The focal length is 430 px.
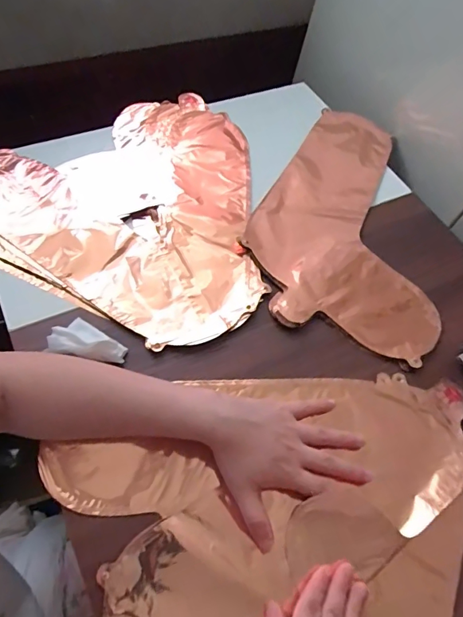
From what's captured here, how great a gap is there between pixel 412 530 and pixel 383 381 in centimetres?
14.1

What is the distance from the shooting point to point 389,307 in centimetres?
52.5

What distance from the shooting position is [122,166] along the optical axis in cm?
58.6

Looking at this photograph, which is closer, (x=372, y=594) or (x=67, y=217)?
(x=372, y=594)

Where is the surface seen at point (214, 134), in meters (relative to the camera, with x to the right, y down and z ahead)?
(-0.028, -0.263, 0.647)

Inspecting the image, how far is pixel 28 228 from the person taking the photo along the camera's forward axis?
50.3cm

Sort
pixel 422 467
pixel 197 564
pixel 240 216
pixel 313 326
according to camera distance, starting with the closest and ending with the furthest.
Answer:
pixel 197 564, pixel 422 467, pixel 313 326, pixel 240 216

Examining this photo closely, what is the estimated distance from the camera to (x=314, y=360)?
48.3cm

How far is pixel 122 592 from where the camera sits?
0.345 metres

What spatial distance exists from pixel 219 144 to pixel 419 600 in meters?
0.574

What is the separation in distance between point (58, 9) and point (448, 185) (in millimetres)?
803

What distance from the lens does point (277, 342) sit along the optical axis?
0.489 metres

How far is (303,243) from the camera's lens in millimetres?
561

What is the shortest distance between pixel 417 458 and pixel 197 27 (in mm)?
1070

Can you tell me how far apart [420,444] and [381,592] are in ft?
0.452

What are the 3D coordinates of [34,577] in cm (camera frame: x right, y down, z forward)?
(-21.5, 29.1, 45.6)

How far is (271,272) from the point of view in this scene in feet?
1.734

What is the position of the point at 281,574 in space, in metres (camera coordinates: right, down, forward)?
(0.040, 0.221, 0.374)

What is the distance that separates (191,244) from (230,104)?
1.079 ft

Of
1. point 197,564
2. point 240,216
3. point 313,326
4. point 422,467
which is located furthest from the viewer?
point 240,216

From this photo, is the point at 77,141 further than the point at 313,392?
Yes

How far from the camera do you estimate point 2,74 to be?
733 millimetres

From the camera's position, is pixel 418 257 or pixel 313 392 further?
pixel 418 257
